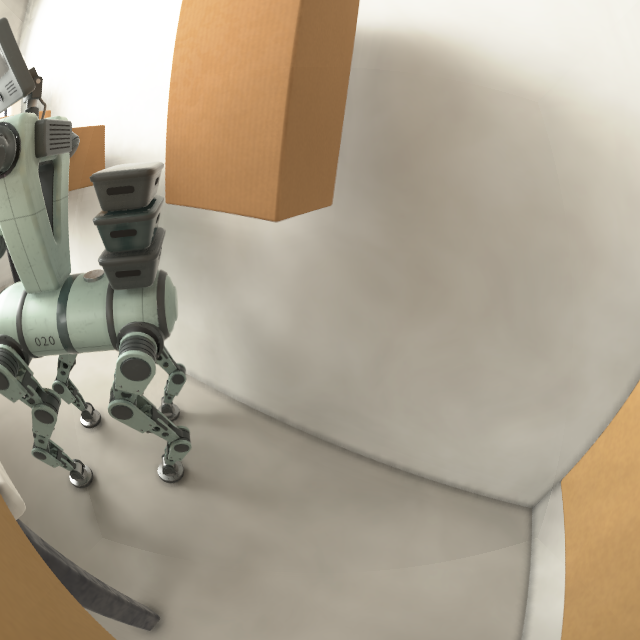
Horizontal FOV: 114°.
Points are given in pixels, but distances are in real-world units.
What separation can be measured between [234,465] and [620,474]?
107.8 centimetres

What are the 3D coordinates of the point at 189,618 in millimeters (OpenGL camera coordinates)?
(-340, -778, -532)

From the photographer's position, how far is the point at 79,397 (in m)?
0.964

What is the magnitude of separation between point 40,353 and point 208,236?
624mm

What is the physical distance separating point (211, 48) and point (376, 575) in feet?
4.211

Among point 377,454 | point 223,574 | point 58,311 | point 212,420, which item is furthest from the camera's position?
point 212,420

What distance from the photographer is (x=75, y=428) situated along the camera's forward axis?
972 millimetres

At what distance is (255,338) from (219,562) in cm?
73.1

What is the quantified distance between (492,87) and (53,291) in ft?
3.637

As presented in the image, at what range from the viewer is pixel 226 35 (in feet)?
1.188

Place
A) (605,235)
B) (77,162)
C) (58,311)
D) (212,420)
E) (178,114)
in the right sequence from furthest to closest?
(212,420), (77,162), (58,311), (605,235), (178,114)

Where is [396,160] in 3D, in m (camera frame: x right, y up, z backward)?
(0.174, 0.362, -0.656)

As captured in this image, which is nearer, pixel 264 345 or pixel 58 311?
pixel 58 311

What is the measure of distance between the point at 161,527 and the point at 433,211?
114.7 centimetres

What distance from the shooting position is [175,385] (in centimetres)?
106.9

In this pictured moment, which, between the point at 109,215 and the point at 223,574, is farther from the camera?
the point at 223,574

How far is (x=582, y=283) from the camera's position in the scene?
57.6cm

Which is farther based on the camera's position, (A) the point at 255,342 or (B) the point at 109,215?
(A) the point at 255,342

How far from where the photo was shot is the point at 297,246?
0.860 meters

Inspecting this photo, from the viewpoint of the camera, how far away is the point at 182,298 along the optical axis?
115.9 cm

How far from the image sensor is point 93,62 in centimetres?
84.9

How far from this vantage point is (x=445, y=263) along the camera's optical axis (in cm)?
71.3

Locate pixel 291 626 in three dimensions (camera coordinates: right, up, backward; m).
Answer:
(-0.074, -0.795, -0.564)
